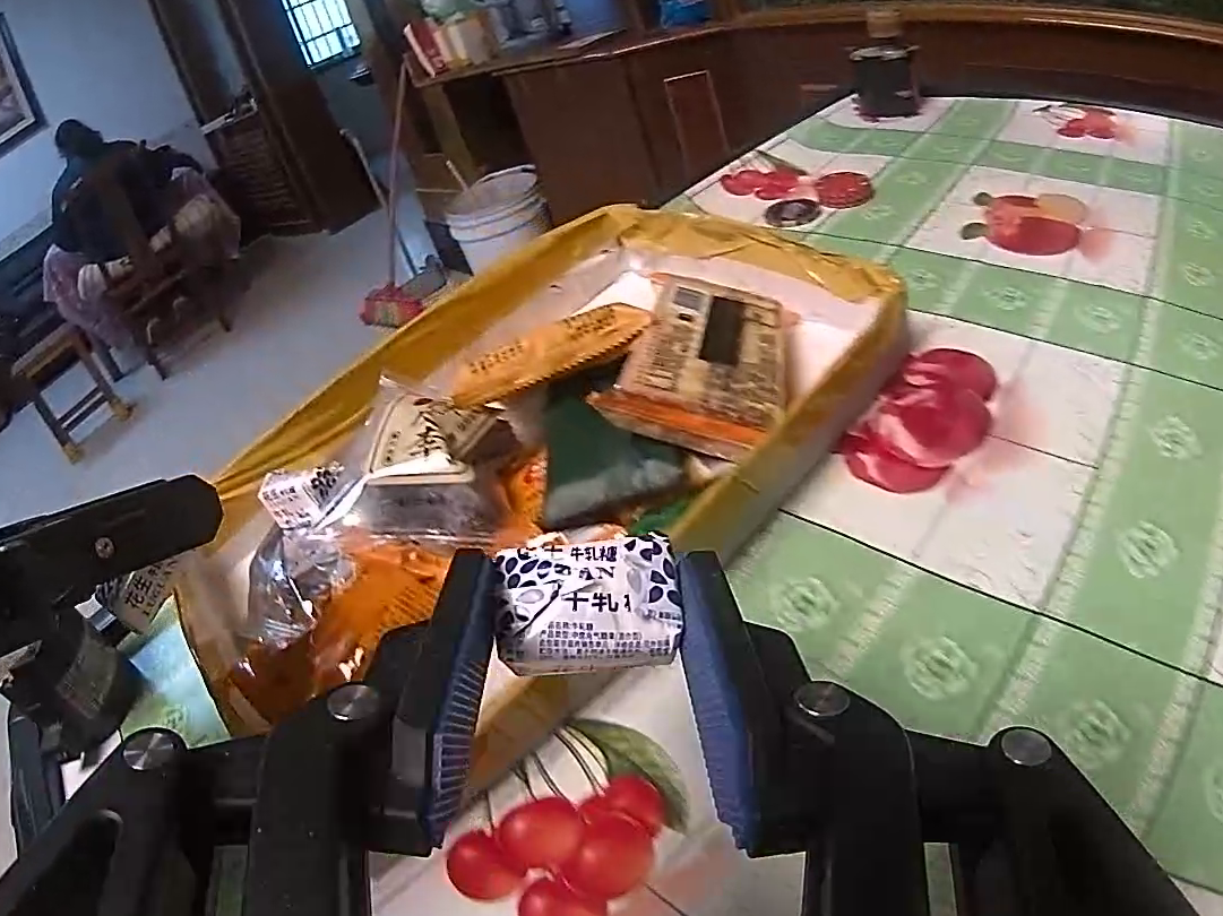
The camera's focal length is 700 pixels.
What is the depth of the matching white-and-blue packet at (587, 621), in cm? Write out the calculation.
True size ≈ 2.3 cm
Endpoints: (584, 541), (590, 671)
Size in pixels = sqrt((590 - 584)^2 + (671 - 541)^2) = 130 px
Depth = focal length * true size / size in pixels = 700 * 2.3 / 130 = 12.4 cm
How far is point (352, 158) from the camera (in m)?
3.55
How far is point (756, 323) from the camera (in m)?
0.28
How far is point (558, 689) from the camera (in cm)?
18.0
